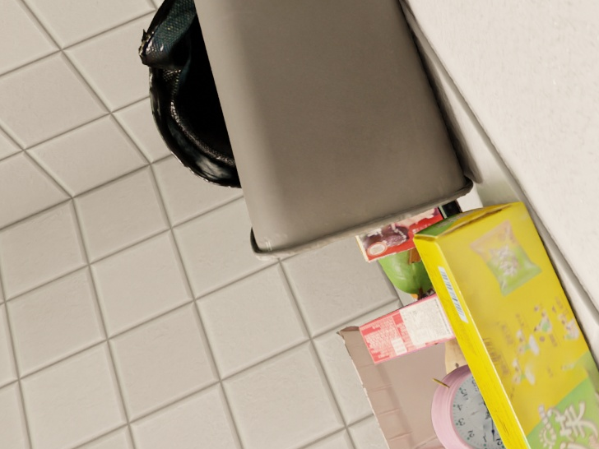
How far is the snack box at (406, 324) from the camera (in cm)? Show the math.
Opposite edges: (367, 348), (446, 315)
True size ≈ 10.4 cm
Apparent size = √((446 - 367)² + (348 - 315)²) = 86 px
Focal length ≈ 750 px
Depth = focal length × true size / apparent size = 750 × 10.4 / 86 = 90.7 cm
